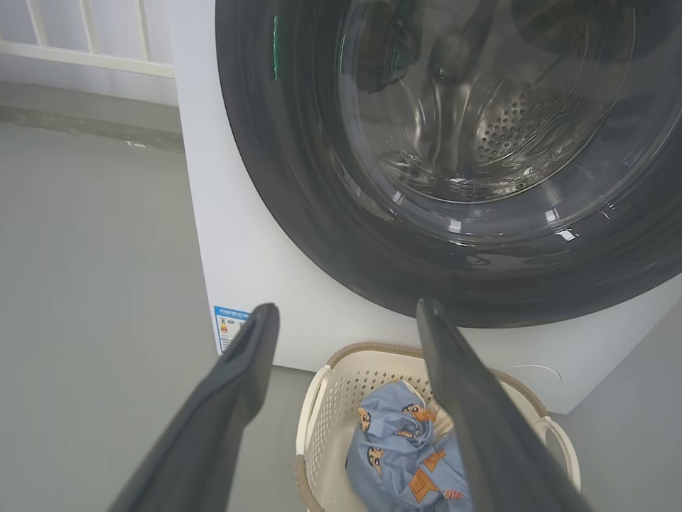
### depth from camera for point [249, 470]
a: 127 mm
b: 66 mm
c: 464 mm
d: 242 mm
c

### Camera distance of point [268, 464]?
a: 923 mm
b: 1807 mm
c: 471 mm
c

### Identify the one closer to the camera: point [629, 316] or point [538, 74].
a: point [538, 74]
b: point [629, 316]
a

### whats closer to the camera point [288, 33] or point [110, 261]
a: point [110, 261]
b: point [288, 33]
b

